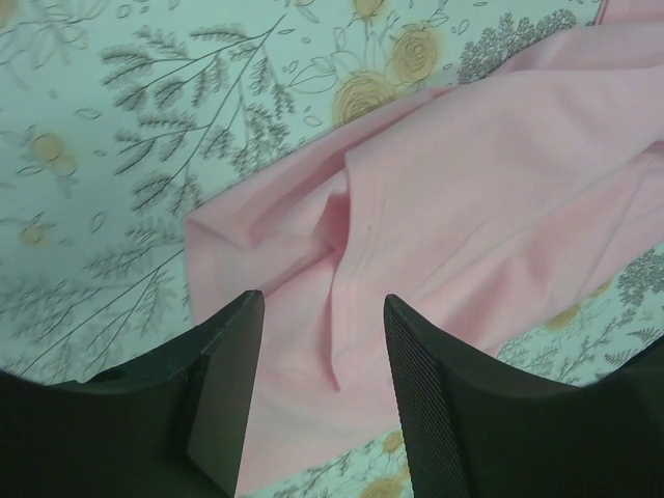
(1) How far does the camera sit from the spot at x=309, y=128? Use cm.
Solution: 21.7
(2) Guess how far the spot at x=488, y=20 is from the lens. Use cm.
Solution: 22.9
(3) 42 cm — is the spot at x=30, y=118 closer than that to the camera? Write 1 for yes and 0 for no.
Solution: 1
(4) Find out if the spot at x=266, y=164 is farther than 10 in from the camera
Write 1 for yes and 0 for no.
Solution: 0
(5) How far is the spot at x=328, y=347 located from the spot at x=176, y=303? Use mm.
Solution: 100
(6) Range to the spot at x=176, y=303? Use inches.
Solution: 8.9
